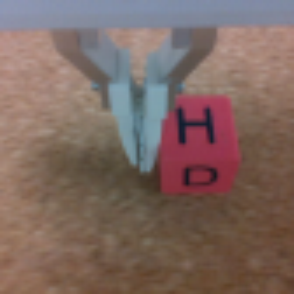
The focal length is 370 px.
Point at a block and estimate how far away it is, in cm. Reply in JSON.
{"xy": [201, 152], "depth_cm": 15.3}
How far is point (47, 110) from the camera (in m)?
0.220
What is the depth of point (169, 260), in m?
0.170
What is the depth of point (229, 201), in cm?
18.4
